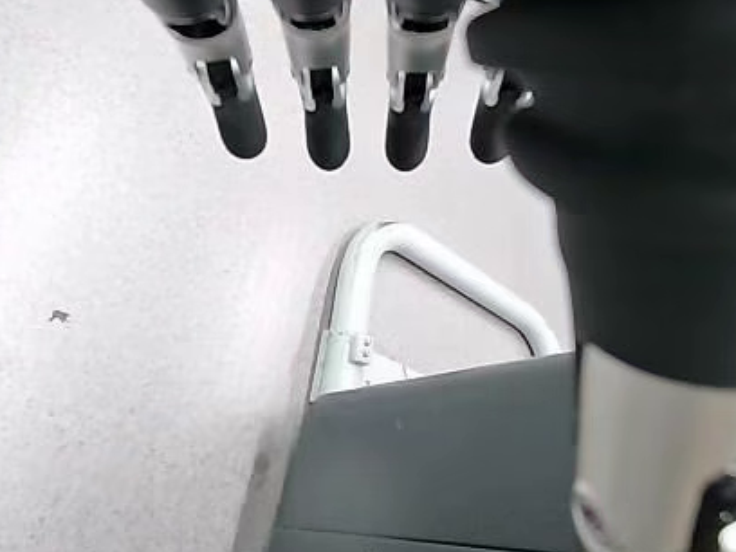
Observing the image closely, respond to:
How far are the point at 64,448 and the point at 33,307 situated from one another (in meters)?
0.130

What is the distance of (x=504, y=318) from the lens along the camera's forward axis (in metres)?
1.006

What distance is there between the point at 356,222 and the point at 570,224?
76.5 centimetres

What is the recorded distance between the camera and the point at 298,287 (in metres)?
0.714

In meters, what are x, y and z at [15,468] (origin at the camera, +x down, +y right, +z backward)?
(0.160, -0.292, -0.462)

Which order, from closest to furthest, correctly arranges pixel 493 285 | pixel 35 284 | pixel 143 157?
pixel 35 284 → pixel 143 157 → pixel 493 285

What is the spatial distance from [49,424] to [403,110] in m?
0.463

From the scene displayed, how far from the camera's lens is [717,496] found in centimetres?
6.6

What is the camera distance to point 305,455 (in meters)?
0.547

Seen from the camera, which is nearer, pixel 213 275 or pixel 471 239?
pixel 213 275

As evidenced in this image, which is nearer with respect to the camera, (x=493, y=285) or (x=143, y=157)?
(x=143, y=157)

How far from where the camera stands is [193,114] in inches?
27.62

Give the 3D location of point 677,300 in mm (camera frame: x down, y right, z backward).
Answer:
(3, 32, -58)

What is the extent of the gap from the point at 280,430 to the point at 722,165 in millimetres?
620

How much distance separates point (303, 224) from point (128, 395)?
1.047 ft

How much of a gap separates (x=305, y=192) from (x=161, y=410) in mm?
355

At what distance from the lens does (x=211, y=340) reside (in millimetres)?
614

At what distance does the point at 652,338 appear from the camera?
61 millimetres

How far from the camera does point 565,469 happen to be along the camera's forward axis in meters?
0.326

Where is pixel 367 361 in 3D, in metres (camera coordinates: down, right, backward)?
(0.108, -0.002, -0.700)

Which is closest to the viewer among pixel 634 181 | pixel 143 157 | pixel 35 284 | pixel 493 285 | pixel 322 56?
pixel 634 181

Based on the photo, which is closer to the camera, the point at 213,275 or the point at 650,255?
the point at 650,255

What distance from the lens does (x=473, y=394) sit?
0.418 meters
